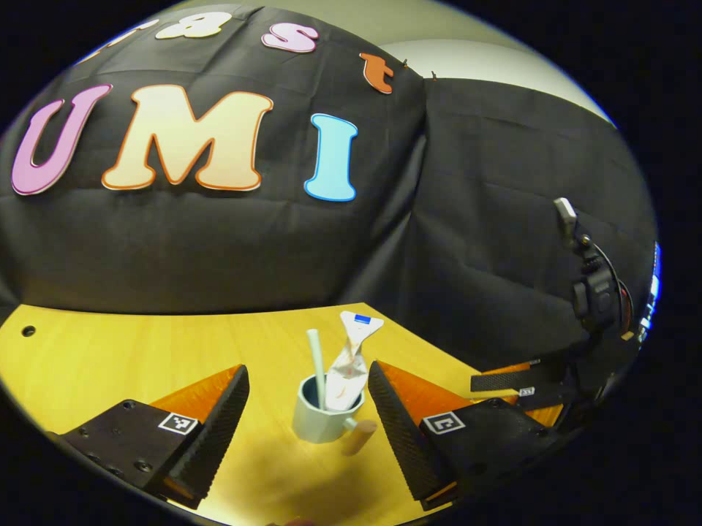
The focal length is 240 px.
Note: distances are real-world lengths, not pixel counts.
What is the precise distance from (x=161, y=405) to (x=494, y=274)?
884 mm

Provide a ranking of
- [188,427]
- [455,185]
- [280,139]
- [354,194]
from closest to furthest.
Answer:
[188,427] < [280,139] < [354,194] < [455,185]

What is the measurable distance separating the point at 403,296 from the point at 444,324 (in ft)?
0.736

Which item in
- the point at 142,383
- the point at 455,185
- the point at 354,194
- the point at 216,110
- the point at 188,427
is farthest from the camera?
the point at 455,185

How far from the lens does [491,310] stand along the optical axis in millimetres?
723

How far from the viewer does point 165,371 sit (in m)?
0.250

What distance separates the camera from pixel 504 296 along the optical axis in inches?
27.29

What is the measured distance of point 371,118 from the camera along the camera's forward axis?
0.594 metres

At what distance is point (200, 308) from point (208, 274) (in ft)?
0.350

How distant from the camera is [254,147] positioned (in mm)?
418

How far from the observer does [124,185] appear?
0.264 metres

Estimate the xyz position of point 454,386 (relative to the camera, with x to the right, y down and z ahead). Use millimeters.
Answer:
(224, 278, 383)

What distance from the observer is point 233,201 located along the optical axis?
438 mm

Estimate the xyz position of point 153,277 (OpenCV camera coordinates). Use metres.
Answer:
(-0.419, 0.033, 0.371)

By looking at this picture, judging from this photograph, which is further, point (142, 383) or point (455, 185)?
point (455, 185)

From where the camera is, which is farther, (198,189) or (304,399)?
(198,189)

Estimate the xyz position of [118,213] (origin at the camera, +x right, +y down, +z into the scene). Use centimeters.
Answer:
(-44.2, -11.8, 27.5)

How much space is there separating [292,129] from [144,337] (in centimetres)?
61.7

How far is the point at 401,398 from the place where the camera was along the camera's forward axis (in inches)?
3.79

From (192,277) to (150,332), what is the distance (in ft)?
0.574

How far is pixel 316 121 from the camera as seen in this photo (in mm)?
487

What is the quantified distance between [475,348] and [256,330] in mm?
778

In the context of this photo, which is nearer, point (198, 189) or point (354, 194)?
point (198, 189)
